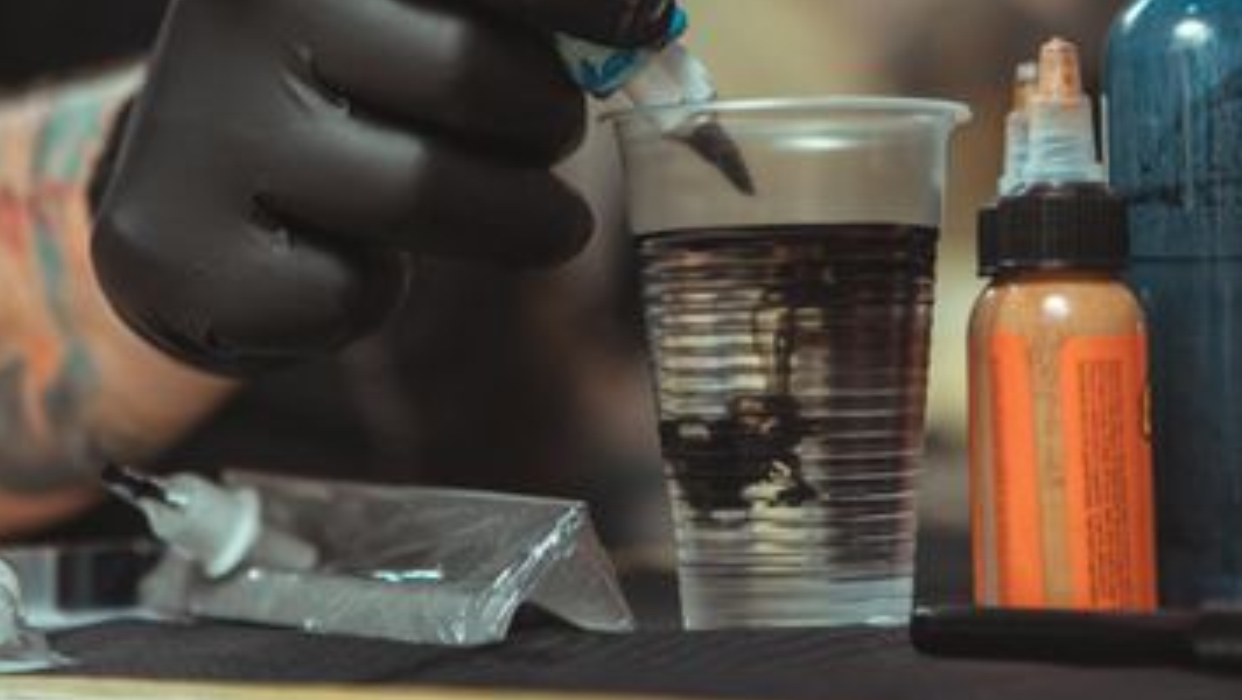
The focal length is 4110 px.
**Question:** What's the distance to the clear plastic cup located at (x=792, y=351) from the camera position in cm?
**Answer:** 74 centimetres

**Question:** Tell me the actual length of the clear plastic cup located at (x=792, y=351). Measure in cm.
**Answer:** 9 centimetres

